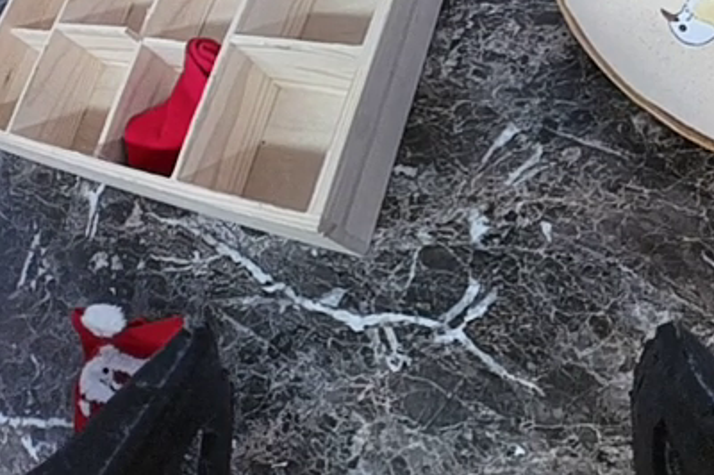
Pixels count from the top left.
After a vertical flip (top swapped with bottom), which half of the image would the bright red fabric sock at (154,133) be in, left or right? Left
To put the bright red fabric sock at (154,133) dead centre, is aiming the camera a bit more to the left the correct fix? Yes
